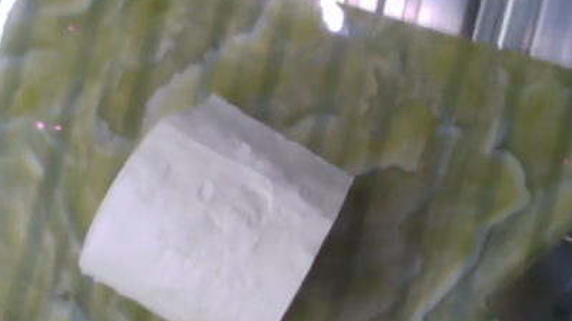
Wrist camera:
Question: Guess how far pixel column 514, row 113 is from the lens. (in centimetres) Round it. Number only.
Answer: 42

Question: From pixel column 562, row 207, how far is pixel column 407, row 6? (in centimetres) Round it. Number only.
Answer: 17

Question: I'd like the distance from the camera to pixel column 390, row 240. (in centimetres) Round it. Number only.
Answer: 42

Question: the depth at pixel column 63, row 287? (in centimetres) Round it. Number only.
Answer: 43

